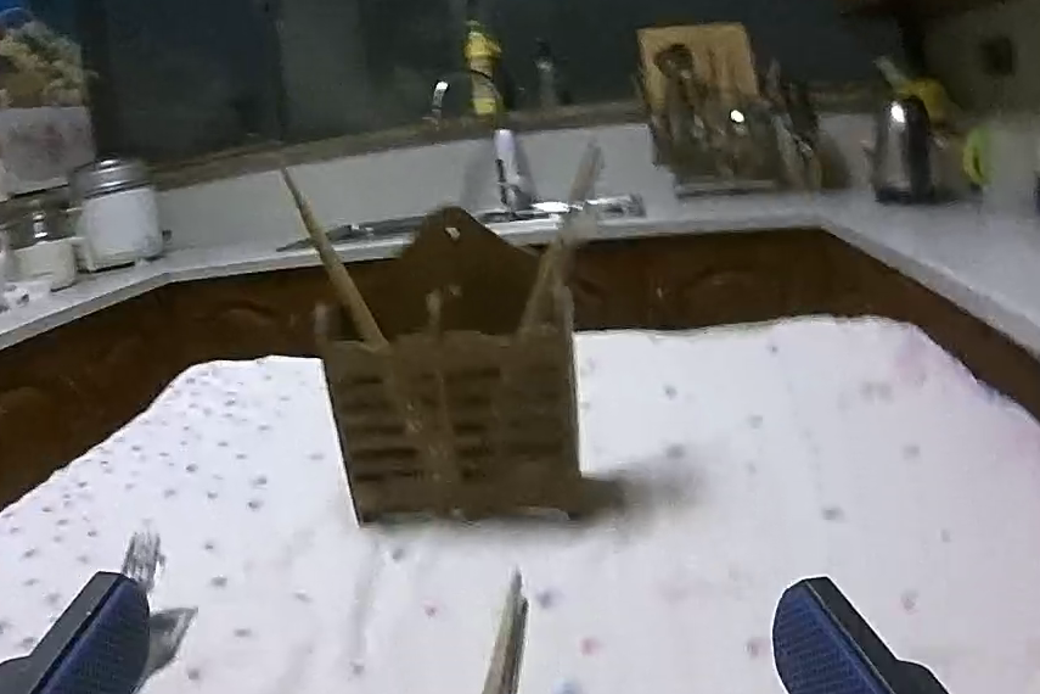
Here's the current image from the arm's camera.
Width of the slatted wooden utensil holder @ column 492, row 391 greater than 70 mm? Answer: Yes
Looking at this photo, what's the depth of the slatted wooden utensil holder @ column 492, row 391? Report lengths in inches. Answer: 17.0 in
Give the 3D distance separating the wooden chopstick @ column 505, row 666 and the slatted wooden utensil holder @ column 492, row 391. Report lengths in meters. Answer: 0.167 m
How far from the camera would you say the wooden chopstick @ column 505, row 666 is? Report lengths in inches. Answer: 12.3 in
